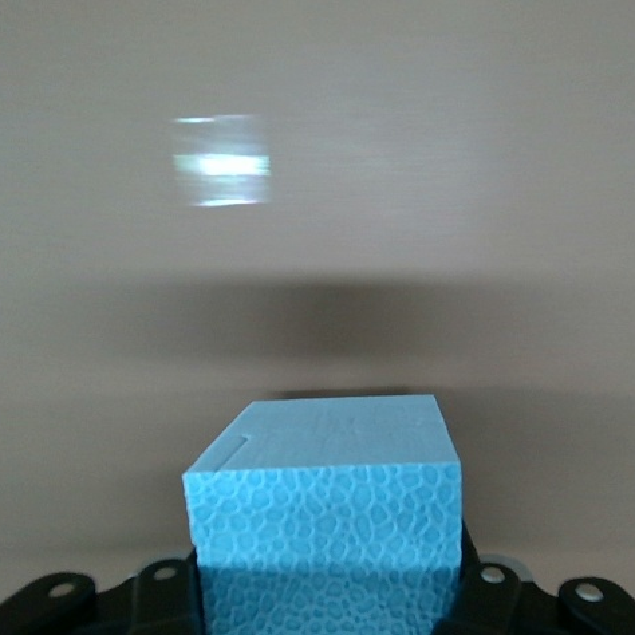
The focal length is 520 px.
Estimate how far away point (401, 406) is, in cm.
16.3
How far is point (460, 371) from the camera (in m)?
0.190
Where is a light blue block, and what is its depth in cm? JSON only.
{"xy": [324, 501], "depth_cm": 11.2}
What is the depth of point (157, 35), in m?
0.167
